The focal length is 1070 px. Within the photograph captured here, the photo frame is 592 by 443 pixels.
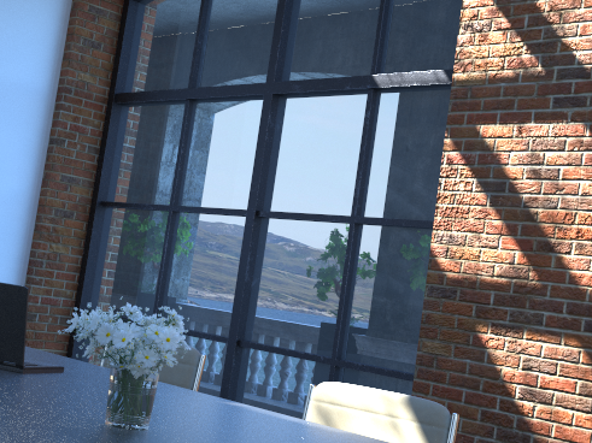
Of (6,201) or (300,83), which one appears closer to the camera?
(300,83)

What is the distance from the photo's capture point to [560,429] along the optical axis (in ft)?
15.3

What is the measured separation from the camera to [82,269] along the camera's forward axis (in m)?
8.07

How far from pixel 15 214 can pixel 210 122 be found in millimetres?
1657

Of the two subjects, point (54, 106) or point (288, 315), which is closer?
point (288, 315)

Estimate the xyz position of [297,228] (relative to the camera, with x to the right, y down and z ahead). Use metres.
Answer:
(0.01, 0.04, 6.65)

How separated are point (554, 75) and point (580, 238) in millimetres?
780

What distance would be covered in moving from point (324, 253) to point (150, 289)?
169cm

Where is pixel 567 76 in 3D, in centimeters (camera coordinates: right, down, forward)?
(123, -66, 490)

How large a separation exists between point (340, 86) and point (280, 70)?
2.02ft

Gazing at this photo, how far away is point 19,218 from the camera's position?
7823 millimetres

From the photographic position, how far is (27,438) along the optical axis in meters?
2.19

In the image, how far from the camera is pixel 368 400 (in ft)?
11.7

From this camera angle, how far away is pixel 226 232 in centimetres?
711

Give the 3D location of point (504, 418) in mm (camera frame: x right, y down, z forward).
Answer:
(927, 877, 4858)

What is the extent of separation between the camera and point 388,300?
6.05 metres

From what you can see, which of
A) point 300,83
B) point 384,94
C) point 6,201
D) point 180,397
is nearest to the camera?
point 180,397

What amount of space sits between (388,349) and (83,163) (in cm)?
319

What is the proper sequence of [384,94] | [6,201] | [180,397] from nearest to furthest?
[180,397] → [384,94] → [6,201]

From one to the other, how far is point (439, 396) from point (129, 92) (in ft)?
13.3

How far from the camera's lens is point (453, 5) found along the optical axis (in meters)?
6.04

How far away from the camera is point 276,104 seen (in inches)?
273

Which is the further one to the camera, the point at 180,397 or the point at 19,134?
the point at 19,134
